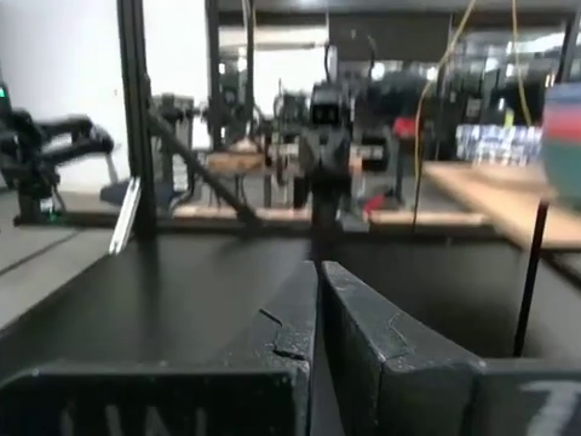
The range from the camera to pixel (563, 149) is 35.5 cm.
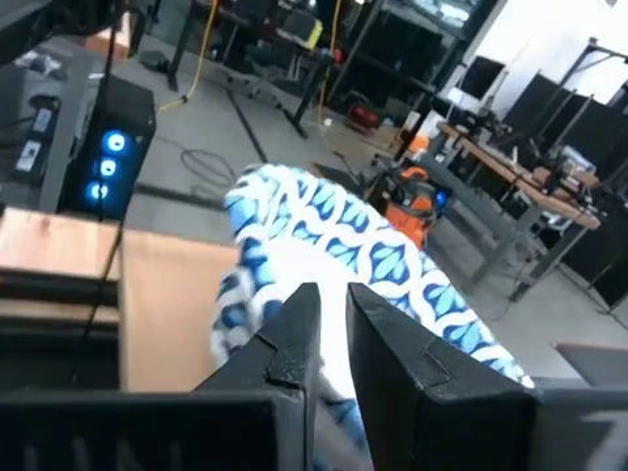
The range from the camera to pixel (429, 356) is 6.9 cm.
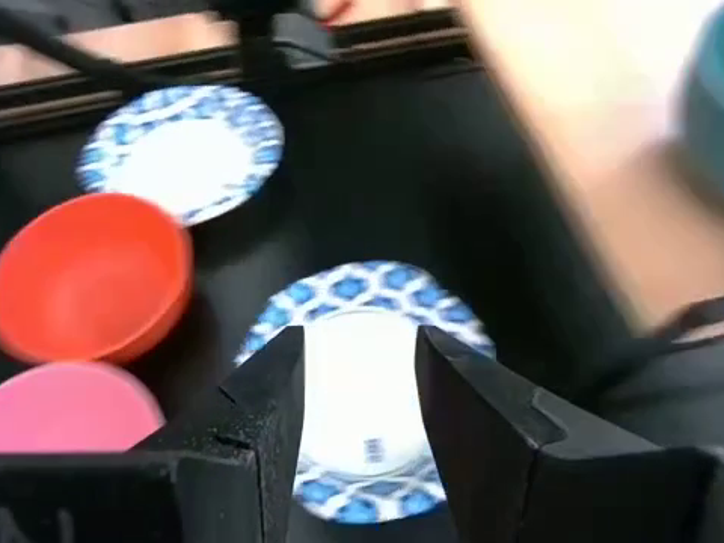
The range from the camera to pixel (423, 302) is 38.0 cm.
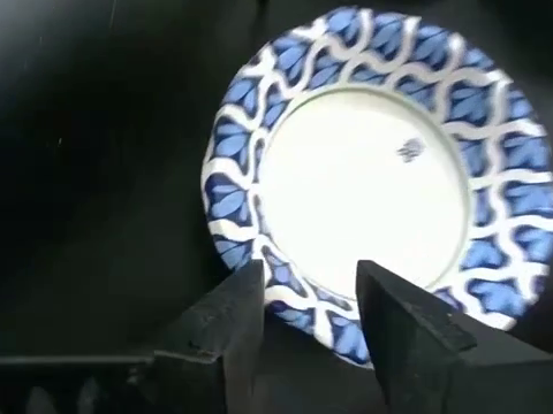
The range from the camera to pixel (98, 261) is 19.2 cm.
